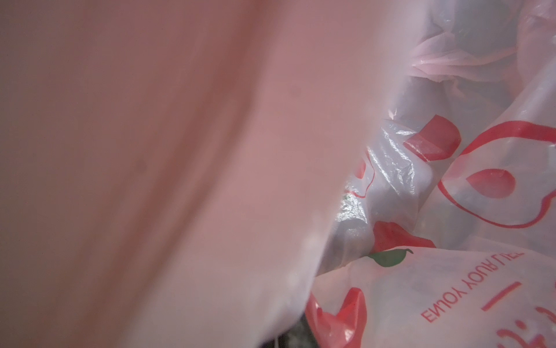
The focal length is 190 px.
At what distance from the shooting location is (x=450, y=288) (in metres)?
0.107

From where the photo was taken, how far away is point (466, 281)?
107 millimetres

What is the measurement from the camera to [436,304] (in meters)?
0.104

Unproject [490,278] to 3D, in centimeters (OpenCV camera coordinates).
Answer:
(11.5, 5.5, 10.4)

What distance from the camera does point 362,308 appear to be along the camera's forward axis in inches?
4.50

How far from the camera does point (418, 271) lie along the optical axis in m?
0.119

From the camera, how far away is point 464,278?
0.108m

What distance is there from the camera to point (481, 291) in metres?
0.102

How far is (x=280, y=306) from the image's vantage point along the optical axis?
7.3 cm

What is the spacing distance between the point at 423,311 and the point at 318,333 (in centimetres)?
5.8

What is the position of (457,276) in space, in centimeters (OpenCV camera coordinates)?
(10.3, 5.7, 11.0)

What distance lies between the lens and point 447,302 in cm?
10.3

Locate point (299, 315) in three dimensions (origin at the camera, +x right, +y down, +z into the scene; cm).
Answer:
(0.8, 4.9, 6.9)
